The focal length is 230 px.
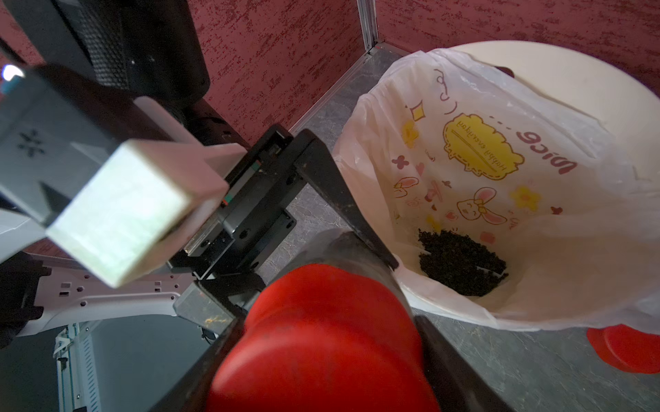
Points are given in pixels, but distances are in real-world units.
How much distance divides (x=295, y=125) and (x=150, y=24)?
66.8cm

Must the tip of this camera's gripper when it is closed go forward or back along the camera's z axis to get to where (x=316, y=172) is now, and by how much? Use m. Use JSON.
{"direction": "forward", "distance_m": 0.031}

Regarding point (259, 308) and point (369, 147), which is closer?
point (259, 308)

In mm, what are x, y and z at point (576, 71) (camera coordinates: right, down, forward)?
(231, -112, 213)

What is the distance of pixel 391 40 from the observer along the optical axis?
715 mm

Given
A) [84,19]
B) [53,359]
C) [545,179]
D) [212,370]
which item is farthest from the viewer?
[53,359]

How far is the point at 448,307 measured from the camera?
17.2 centimetres

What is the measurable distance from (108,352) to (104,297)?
491 mm

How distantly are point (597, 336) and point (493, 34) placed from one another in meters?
0.53

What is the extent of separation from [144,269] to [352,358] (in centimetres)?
5.9

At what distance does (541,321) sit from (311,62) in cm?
72.0

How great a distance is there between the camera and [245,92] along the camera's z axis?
1.993 feet

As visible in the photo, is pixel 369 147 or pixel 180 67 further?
pixel 369 147

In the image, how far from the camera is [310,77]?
707mm

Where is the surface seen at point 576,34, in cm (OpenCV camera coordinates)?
(41.8, -26.0, 38.4)

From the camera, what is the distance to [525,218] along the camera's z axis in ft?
1.07

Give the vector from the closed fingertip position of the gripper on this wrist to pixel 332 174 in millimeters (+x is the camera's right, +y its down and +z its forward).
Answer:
(3, -64, 31)

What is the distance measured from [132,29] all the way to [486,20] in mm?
619

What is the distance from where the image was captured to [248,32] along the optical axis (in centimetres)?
53.1

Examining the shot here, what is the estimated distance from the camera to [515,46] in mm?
234

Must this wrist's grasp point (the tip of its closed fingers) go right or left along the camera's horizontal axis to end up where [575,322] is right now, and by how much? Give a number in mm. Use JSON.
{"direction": "right", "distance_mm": 175}

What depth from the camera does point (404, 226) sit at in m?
0.43

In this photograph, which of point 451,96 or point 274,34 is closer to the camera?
point 451,96

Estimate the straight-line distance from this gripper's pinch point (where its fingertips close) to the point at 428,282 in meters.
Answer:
0.12

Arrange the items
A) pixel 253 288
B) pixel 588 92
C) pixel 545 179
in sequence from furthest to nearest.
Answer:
pixel 545 179
pixel 588 92
pixel 253 288

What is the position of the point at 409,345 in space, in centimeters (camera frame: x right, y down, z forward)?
(2.5, 4.1, 7.0)

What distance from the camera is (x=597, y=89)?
0.21 metres
